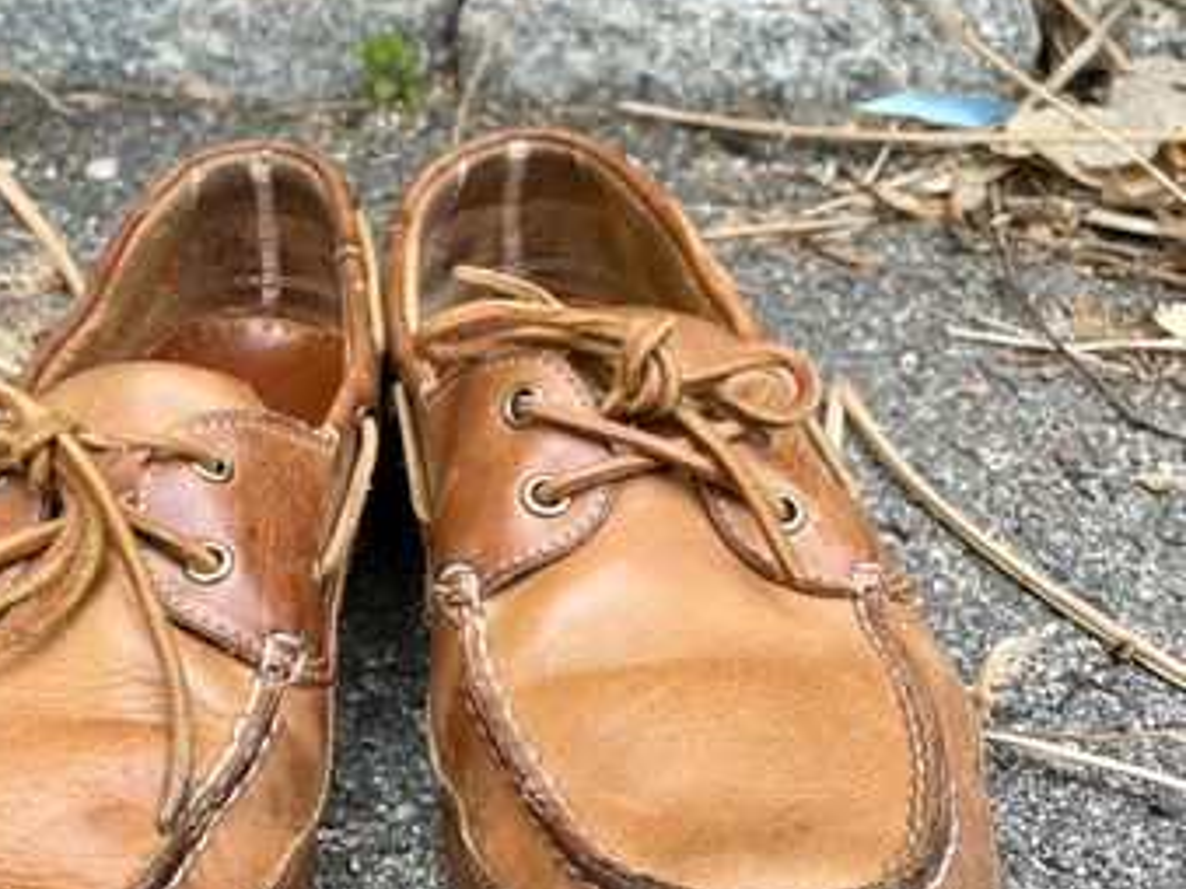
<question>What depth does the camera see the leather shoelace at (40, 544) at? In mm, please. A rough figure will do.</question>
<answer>Somewhere near 602 millimetres.</answer>
